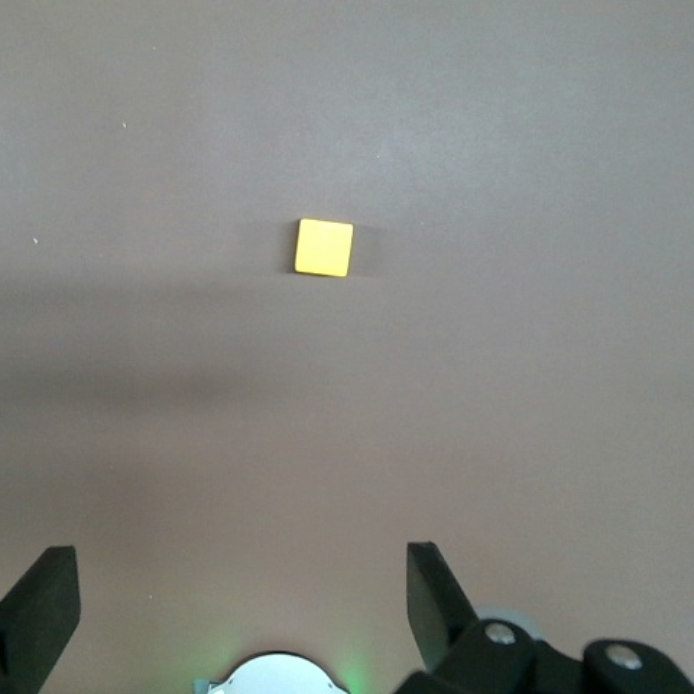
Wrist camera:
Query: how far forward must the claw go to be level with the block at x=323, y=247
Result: About 38.4 centimeters
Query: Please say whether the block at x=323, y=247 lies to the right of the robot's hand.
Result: Yes
